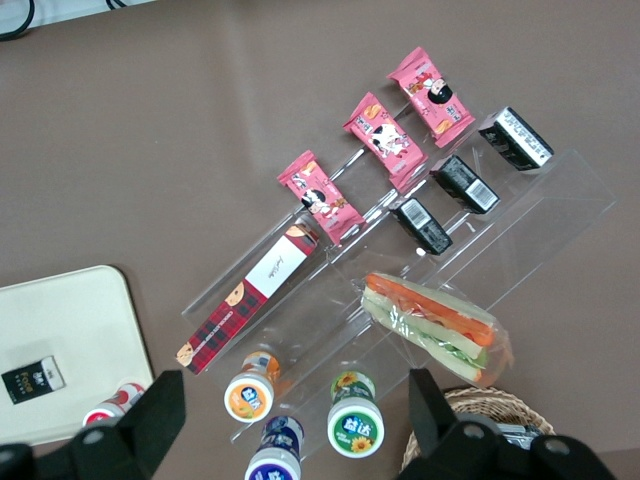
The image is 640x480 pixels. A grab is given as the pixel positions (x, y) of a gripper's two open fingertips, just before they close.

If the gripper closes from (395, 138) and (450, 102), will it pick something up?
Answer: No

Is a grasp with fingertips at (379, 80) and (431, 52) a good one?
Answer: No

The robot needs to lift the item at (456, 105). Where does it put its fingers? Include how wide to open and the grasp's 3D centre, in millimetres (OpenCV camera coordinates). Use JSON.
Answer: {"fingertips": [[396, 110], [460, 95]], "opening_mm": 88, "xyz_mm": [141, -187, 523]}

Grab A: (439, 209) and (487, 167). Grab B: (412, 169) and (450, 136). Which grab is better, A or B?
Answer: A

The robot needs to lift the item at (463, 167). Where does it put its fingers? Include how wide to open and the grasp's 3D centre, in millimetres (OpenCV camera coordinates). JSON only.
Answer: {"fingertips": [[445, 202], [476, 170]], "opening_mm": 52, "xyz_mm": [162, -64, 458]}

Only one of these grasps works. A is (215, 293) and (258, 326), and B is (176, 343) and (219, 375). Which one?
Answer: A

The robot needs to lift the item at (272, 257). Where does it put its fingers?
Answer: [[232, 281], [267, 310]]

